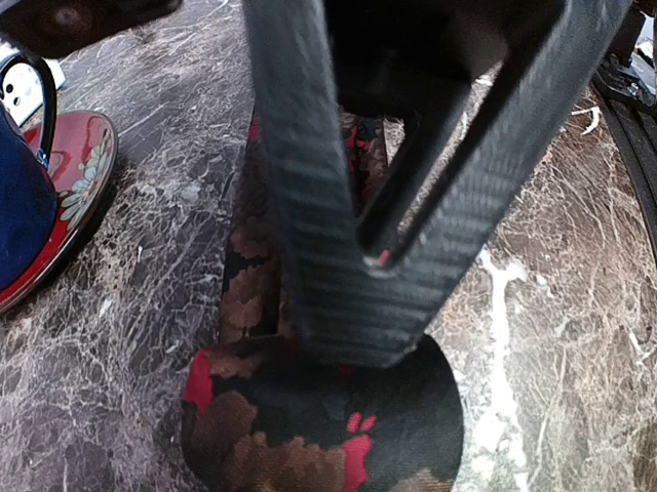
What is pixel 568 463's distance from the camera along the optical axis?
8.7 cm

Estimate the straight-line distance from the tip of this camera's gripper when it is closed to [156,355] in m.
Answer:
0.072

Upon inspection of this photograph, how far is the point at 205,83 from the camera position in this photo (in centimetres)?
22.3

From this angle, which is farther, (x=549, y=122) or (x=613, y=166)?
(x=613, y=166)

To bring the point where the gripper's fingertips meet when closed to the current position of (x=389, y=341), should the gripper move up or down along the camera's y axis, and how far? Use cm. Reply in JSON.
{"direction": "up", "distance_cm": 4.1}

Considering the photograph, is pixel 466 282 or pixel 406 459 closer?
pixel 406 459

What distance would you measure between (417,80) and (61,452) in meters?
0.187

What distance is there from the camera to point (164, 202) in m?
0.162

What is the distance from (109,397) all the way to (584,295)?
7.86 inches

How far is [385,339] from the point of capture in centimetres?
4.6

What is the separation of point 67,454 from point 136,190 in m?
0.133

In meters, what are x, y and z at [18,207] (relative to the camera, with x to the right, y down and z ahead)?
(-0.138, -0.018, 0.120)

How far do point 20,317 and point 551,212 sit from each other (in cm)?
27.0

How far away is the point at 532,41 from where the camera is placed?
39 mm

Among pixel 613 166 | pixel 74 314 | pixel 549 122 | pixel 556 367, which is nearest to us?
pixel 549 122

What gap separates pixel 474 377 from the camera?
0.110 metres

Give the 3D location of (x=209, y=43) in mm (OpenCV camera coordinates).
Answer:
(-97, -180, 264)

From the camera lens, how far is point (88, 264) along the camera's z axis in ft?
0.475

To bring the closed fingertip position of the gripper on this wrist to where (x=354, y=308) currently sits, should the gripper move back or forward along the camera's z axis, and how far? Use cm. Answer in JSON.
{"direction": "back", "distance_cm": 4.8}

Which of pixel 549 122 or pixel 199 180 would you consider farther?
pixel 199 180

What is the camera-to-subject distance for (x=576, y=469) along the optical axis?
0.279 feet

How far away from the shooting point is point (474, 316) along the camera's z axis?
0.402ft

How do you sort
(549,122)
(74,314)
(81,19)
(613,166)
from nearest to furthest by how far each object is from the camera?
(549,122)
(81,19)
(74,314)
(613,166)

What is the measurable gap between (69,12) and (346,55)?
8.4 cm

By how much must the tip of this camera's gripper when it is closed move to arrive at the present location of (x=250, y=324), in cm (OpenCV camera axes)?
(-2.7, -2.7, 2.8)

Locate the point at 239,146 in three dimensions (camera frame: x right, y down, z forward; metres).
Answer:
(-0.043, -0.054, 0.180)

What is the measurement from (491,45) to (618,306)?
12.8 cm
